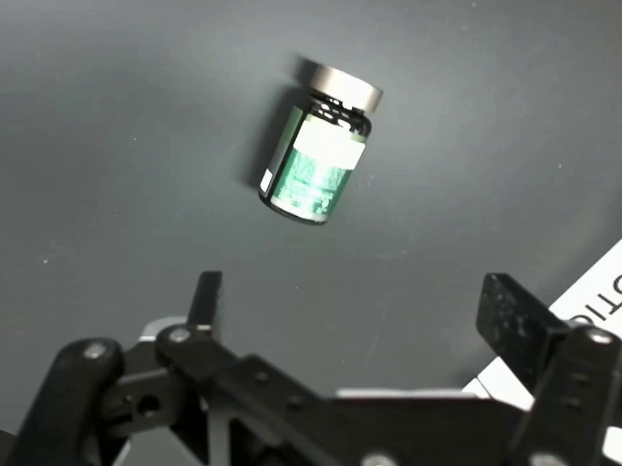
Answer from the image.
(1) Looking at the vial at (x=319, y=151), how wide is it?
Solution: about 62mm
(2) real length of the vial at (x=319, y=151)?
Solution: about 115mm
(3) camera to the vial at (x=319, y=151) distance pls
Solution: about 357mm
